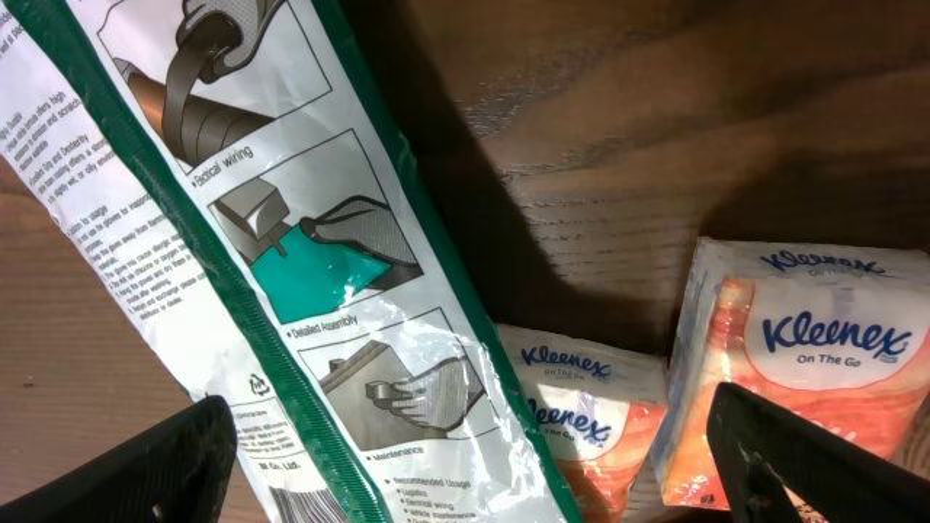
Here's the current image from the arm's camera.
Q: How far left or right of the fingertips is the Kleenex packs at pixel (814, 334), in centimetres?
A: 7.8 right
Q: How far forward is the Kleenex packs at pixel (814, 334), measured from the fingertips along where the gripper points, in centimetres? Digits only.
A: 1.6
